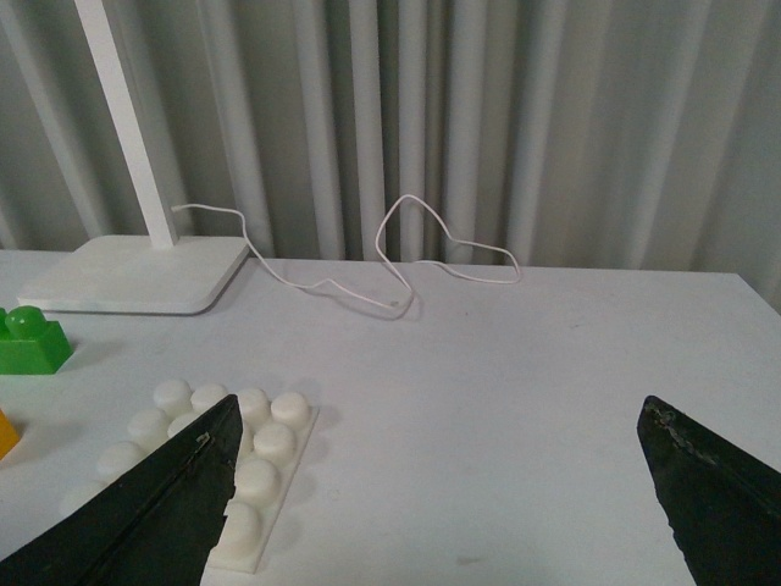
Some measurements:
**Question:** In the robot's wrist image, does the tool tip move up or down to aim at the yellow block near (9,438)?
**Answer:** down

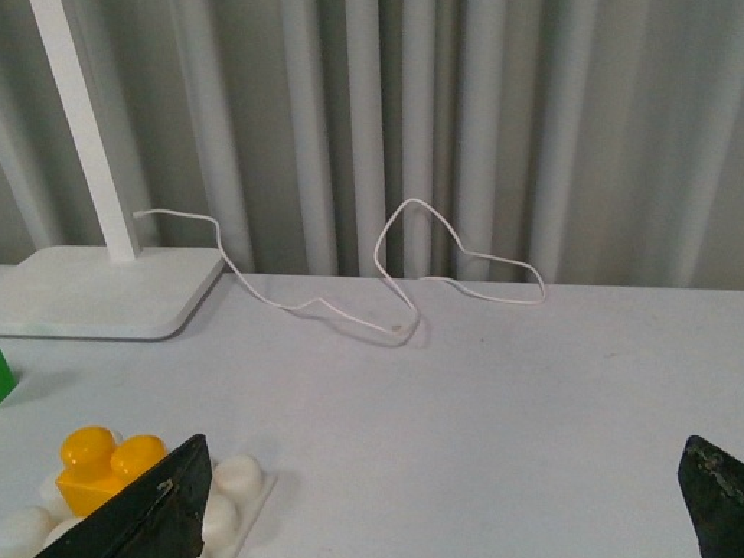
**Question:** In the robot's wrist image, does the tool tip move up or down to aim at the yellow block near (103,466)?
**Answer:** down

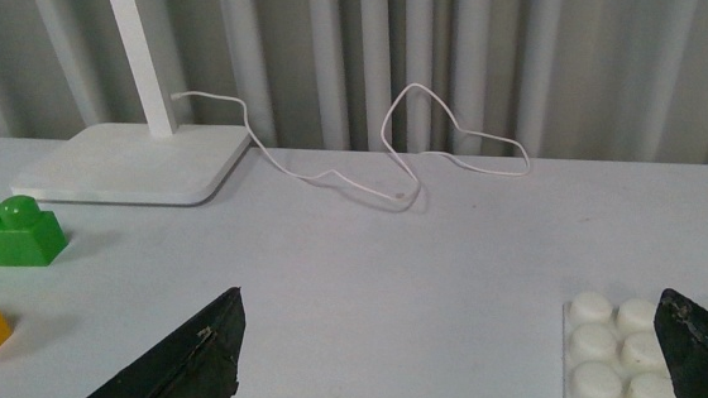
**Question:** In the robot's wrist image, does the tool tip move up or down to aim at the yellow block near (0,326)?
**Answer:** down

